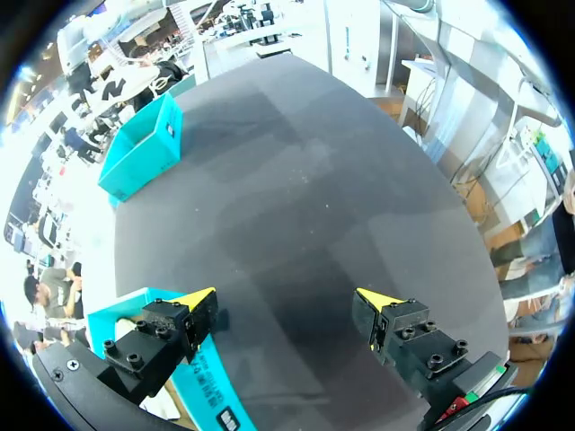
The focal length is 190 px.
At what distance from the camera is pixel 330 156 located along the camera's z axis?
42.1cm

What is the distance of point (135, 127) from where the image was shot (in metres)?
0.59

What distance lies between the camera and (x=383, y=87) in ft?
5.18

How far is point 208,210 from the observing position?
41.7cm

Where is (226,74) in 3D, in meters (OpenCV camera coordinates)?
(-0.323, -0.797, 0.776)

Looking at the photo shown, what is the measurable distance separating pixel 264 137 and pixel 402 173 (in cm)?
36.7

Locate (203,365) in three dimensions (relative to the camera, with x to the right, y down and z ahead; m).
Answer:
(-0.139, 0.245, 0.228)

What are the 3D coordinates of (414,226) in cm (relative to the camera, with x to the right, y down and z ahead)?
(26.2, 1.4, 32.3)

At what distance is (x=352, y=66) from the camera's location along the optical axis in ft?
6.17

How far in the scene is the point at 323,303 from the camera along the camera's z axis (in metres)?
0.30

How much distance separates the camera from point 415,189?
35.4 cm

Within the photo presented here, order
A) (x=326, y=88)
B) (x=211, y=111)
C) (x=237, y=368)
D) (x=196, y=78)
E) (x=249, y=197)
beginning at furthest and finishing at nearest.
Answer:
(x=196, y=78) → (x=211, y=111) → (x=326, y=88) → (x=249, y=197) → (x=237, y=368)

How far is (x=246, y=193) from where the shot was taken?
417 millimetres

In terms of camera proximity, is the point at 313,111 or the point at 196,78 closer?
the point at 313,111

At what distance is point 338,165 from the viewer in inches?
16.05

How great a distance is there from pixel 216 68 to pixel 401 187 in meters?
3.85

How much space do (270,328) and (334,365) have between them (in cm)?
13.6

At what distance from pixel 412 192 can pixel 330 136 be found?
24.6 cm

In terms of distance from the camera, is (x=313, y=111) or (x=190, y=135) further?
(x=190, y=135)

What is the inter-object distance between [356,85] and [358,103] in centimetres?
169.4

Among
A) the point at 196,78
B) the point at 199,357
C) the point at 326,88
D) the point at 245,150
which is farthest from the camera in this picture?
the point at 196,78

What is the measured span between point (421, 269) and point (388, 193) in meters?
0.17
